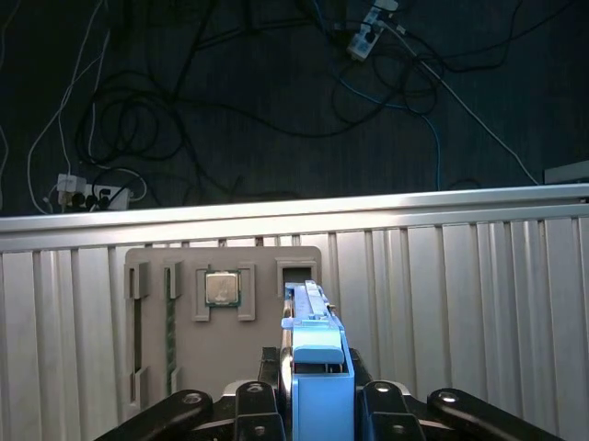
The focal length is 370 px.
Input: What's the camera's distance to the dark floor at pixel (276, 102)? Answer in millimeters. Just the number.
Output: 1227
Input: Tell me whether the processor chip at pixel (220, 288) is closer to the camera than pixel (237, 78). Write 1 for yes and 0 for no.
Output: 1
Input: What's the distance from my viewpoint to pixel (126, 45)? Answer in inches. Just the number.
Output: 47.9
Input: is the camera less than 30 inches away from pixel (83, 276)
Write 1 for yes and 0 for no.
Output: 1
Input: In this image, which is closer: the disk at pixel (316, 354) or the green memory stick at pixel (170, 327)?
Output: disk
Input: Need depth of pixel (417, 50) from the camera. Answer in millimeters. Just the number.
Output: 1241
